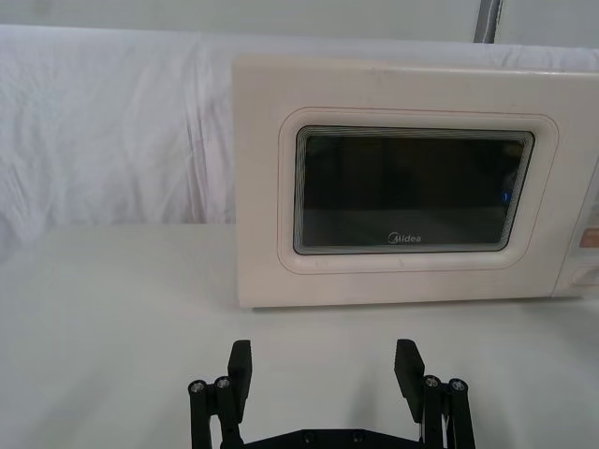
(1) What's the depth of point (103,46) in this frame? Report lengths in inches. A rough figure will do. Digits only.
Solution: 23
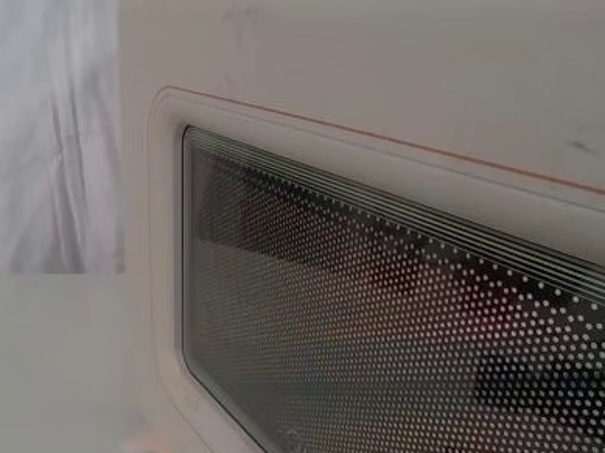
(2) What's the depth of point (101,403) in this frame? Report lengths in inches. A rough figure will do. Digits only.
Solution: 16
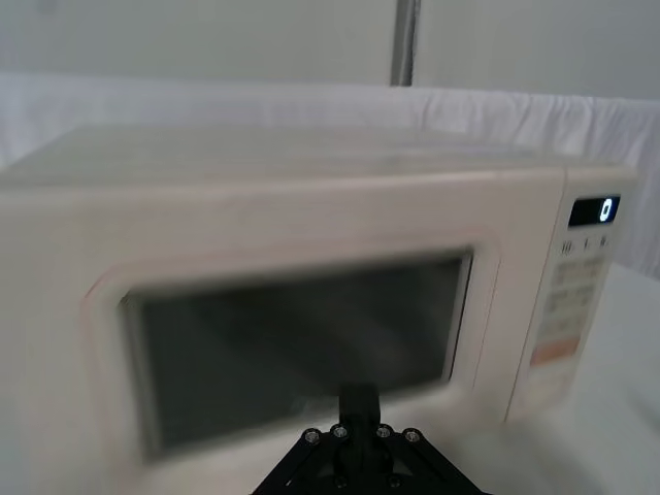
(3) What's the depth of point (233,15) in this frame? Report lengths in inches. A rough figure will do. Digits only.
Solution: 27
